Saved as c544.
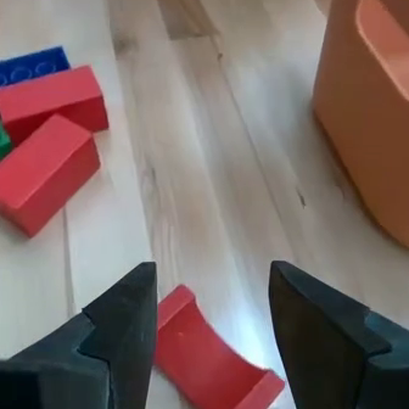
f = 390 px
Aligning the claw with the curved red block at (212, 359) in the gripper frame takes 0.8 centimetres right and 7.0 centimetres down.
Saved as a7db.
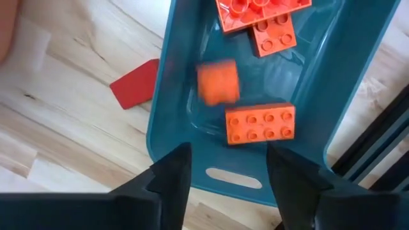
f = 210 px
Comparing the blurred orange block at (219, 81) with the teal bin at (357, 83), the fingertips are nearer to the blurred orange block.
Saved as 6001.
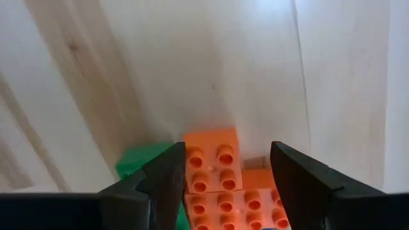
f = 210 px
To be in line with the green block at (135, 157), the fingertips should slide 5.2 centimetres left.
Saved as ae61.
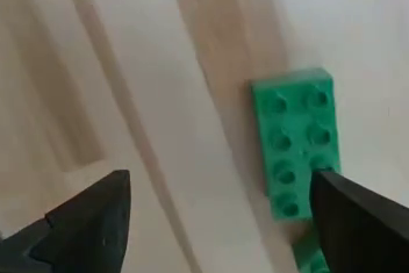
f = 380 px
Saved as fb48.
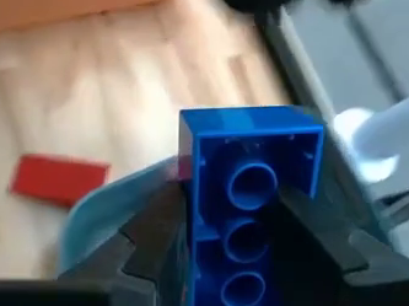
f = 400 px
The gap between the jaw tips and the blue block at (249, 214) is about 1.3 centimetres.
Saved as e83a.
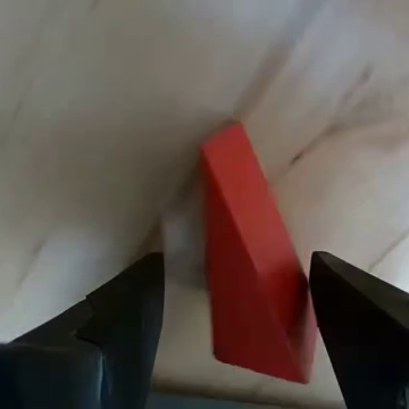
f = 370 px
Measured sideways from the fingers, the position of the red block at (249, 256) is 0.3 centimetres right.
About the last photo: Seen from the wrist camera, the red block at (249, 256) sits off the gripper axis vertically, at 1.0 centimetres up.
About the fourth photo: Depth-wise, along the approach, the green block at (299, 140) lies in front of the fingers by 5.3 centimetres.
